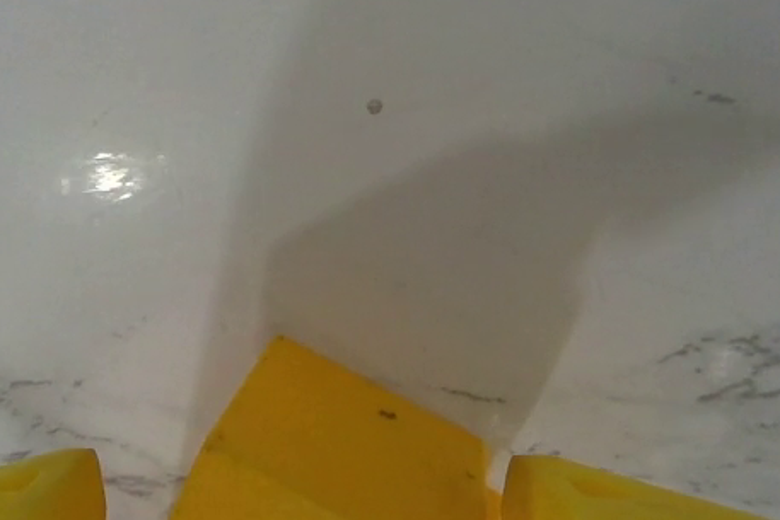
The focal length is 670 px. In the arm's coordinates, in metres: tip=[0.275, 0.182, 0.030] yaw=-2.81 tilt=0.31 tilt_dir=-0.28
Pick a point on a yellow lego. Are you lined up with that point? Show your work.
Yellow lego: pixel (335, 496)
Going straight down, the gripper lands at: (304, 487)
Error right in the image ≈ 0.007 m
Error up in the image ≈ 0.007 m
Image right, in the arm's axes = (cos(yaw), sin(yaw)) = (cos(-2.81), sin(-2.81)) = (-0.946, -0.326)
Image up, in the arm's axes = (-sin(yaw), cos(yaw)) = (0.326, -0.946)
Move = error right * image right + error up * image up = 0.007 * (-0.946, -0.326) + 0.007 * (0.326, -0.946) = (-0.004, -0.009) m
Goal = tip + move = (0.275, 0.182) + (-0.004, -0.009) = (0.271, 0.173) m
Distance to move = sqrt((-0.004)^2 + (-0.009)^2) = 0.010 m
Lined up (within 0.02 m)? 0.010 < 0.02, so yes
